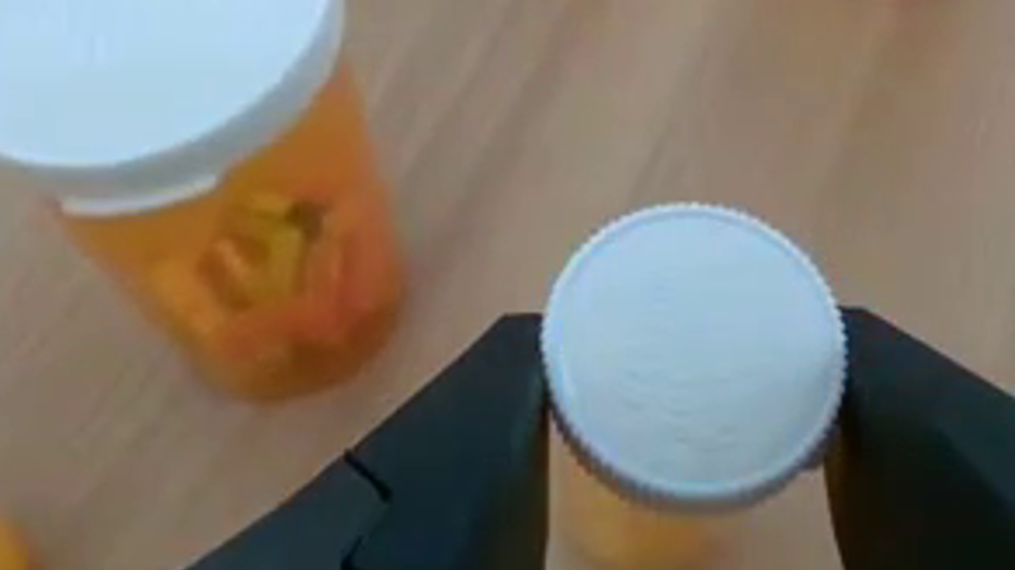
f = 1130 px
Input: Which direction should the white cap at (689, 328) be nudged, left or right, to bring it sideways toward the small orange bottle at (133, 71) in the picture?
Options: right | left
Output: left
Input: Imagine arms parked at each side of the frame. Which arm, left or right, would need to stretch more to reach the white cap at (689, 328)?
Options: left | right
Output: left
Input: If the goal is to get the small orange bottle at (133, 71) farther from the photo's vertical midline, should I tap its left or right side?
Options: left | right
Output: right
